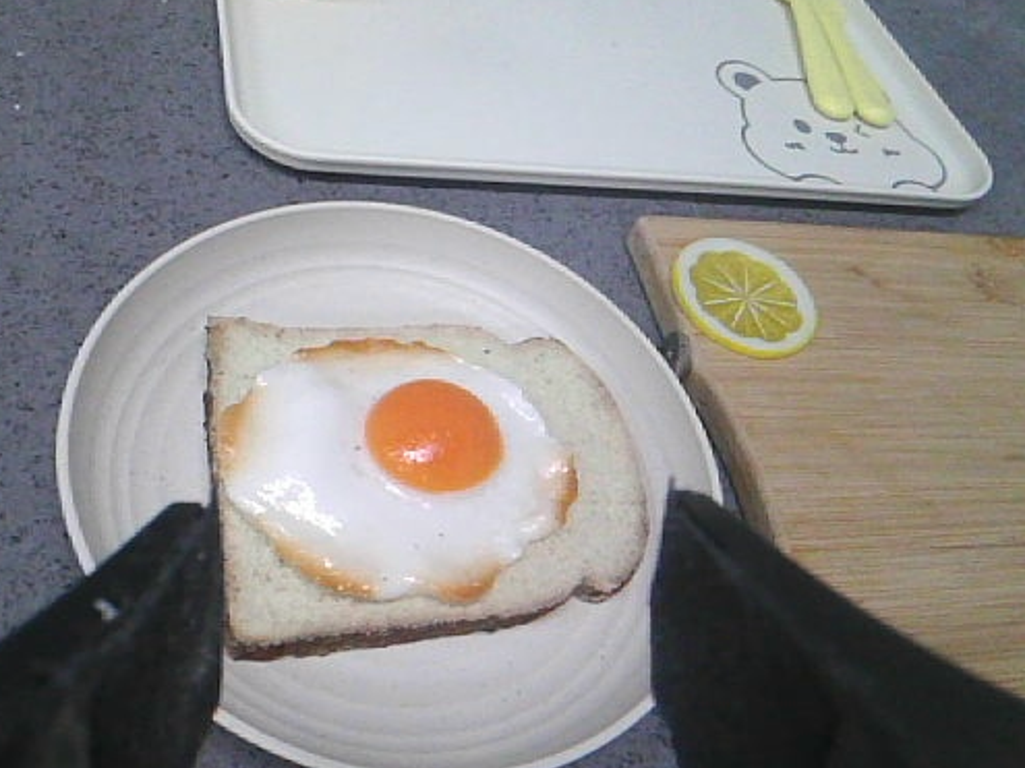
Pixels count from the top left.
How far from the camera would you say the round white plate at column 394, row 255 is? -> 369 mm
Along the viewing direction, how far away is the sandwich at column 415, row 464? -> 296 mm
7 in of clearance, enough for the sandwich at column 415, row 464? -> yes
